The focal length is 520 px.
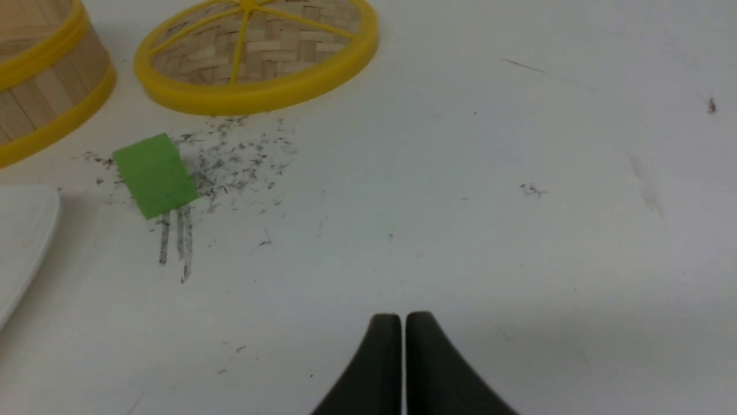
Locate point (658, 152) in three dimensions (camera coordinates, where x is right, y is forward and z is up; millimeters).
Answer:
(162, 291, 34)

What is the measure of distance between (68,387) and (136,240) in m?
0.09

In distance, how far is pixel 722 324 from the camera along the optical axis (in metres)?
0.21

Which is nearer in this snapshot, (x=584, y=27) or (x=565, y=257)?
(x=565, y=257)

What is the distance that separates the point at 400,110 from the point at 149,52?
0.702ft

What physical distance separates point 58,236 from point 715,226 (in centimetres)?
34.4

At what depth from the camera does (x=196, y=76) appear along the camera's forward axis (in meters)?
0.38

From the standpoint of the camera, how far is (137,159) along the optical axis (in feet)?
0.94

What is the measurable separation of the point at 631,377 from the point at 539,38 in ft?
0.91

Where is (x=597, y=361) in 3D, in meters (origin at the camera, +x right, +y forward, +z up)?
(0.091, 0.208, -0.058)

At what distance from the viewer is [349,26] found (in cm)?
41.0

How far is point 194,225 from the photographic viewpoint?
29.1cm

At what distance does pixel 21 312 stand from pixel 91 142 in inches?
5.67

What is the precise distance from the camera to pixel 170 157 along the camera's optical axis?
0.944ft

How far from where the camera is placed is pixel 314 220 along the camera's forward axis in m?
0.28

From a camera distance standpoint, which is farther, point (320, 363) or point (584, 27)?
point (584, 27)

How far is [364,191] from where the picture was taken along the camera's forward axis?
0.970 feet

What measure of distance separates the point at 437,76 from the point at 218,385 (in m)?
0.26

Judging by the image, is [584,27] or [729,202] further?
[584,27]

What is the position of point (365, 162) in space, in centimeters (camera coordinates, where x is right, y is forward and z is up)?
(0.0, 31.4, 3.1)

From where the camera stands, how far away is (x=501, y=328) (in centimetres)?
22.3
